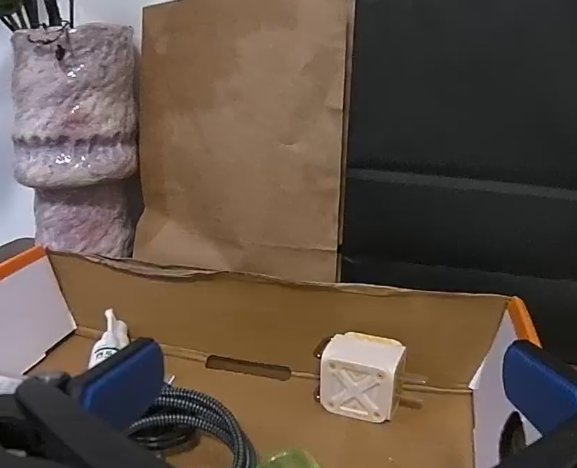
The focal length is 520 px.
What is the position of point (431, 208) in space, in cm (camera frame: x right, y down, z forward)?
(9.5, -1.7, 33.9)

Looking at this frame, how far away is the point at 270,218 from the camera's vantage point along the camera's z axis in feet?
1.377

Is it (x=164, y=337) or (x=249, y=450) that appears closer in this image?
(x=249, y=450)

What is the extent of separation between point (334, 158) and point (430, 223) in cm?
9.9

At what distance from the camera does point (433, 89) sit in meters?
0.319

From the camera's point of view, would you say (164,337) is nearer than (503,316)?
No

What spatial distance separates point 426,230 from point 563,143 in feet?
0.358

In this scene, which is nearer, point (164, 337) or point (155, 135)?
point (164, 337)

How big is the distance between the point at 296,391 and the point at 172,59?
304mm

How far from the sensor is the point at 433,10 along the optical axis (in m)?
0.307

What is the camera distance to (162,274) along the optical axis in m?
0.333

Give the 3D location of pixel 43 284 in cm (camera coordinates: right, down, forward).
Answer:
(-17.6, 3.7, 34.5)

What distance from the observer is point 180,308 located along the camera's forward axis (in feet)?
1.107

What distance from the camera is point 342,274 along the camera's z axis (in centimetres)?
37.5

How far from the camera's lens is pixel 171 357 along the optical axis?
0.345m

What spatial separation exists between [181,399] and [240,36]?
0.948ft

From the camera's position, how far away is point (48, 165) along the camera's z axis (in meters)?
0.427

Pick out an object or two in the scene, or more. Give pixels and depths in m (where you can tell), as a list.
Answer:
- box (278, 300): 0.316 m
- coiled braided cable (194, 430)
- cream charger (360, 377): 0.273 m
- black paper bag (528, 107): 0.300 m
